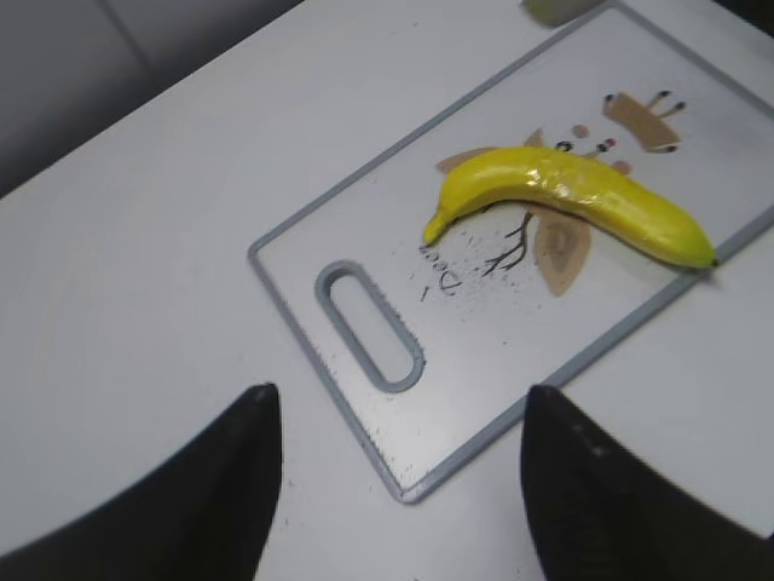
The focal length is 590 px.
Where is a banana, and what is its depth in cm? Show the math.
Position in the image: (578, 187)
Edge pixels: (442, 192), (688, 214)
Span in the image = √((688 - 442)² + (214 - 192)²) = 247 px
Physical span ≈ 15.7 cm
Distance from the camera = focal length · physical span / span in the image = 590 · 15.7 / 247 = 37.5 cm
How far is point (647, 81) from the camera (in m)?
0.451
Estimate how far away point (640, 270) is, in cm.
39.1
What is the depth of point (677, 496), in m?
0.079
